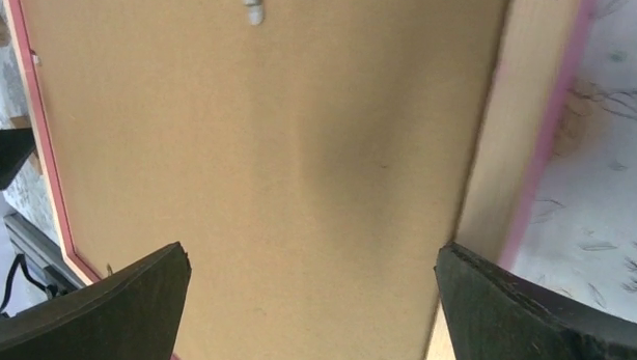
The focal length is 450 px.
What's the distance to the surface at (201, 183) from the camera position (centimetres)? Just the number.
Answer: 25.8
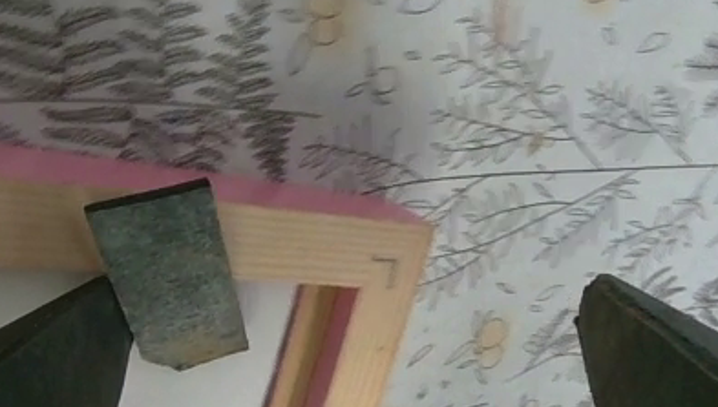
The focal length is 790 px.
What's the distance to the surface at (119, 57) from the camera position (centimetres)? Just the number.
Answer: 14.5
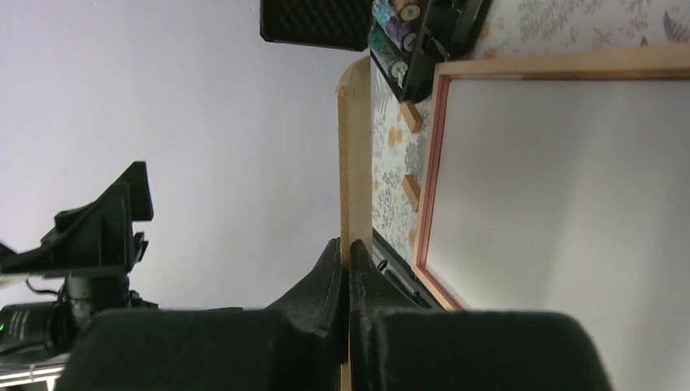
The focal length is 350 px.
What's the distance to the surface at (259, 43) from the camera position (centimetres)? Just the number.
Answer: 78.1
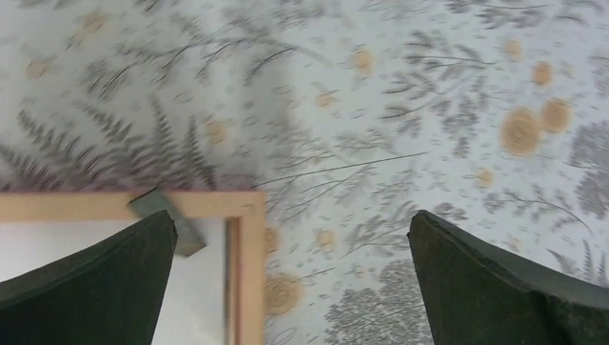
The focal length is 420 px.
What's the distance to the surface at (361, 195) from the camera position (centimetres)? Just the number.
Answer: 30.6
